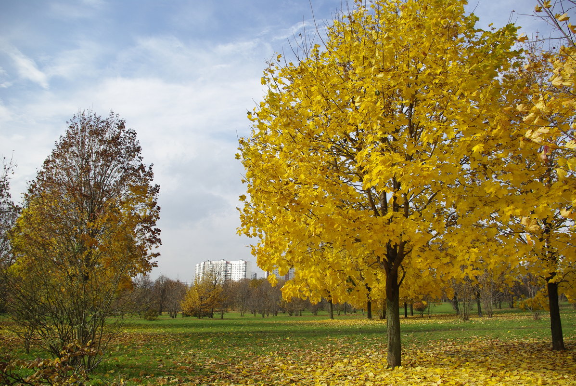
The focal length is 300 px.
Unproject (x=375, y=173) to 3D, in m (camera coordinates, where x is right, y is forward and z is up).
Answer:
(1.06, 3.67, 0.24)

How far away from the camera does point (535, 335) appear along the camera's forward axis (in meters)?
10.7

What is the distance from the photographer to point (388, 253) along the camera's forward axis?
6000mm

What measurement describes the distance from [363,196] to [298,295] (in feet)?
6.52

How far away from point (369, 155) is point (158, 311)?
131 ft

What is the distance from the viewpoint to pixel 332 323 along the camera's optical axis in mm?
24156

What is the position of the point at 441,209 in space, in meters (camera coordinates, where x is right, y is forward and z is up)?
(2.72, 5.33, -0.30)

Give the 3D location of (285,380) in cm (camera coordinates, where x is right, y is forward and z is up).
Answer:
(-5, 558, -346)

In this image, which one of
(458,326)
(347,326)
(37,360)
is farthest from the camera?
(347,326)

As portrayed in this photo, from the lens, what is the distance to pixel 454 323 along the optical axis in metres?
19.2

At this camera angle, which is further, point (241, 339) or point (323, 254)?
point (241, 339)

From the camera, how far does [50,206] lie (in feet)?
30.8

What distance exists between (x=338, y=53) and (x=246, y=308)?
2099 inches

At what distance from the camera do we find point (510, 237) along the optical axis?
14.6ft

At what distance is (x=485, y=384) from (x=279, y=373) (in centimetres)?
374

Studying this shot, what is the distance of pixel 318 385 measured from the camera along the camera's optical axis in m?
4.91

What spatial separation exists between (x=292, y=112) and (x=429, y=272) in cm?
368

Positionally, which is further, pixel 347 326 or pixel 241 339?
pixel 347 326

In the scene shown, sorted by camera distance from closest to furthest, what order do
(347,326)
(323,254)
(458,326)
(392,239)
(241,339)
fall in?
(392,239) < (323,254) < (241,339) < (458,326) < (347,326)

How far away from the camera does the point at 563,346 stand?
713 centimetres

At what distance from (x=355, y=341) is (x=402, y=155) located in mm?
9041

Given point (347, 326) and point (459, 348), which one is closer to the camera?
point (459, 348)

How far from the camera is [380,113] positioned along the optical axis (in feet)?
13.7
